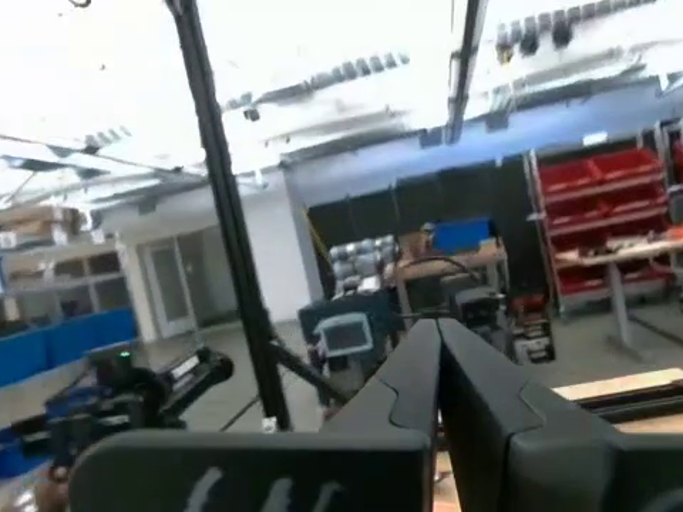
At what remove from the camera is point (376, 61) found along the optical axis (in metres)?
4.101

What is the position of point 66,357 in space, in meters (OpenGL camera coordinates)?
(-1.966, -0.732, -3.517)

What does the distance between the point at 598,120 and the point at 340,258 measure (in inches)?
129.97

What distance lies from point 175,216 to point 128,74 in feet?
4.685

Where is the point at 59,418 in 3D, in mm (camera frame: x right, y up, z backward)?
(-443, -258, -774)

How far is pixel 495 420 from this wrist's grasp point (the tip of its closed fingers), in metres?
0.046

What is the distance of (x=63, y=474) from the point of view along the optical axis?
72.8cm

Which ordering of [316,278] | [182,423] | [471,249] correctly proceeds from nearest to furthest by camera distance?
[182,423] → [471,249] → [316,278]

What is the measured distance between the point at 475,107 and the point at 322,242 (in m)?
2.051

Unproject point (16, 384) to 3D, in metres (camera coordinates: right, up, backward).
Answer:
(-2.136, -0.852, -3.266)

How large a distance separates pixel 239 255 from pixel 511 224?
3.426 m

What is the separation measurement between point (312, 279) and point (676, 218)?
324.6cm

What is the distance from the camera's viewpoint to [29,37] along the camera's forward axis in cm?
348.0

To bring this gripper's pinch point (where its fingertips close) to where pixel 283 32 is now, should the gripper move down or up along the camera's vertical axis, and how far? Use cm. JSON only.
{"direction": "up", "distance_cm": 179.6}

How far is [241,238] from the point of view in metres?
0.782

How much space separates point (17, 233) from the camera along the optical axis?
168.24 inches

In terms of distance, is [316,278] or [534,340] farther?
[316,278]

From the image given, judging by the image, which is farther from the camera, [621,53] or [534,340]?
[621,53]

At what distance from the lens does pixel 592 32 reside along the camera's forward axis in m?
3.830

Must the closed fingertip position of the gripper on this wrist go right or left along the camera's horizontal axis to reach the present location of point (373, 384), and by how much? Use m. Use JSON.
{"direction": "left", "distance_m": 0.017}

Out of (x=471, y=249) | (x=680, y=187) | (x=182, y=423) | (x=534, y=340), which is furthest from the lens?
(x=680, y=187)

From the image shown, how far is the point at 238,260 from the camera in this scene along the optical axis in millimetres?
777

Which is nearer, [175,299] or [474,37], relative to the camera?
[474,37]

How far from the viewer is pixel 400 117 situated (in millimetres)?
4706

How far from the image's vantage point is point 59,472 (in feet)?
2.407

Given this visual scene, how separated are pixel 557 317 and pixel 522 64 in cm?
232.7

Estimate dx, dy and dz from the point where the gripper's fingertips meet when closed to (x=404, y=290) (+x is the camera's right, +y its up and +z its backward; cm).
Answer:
(36.6, -19.2, -266.8)
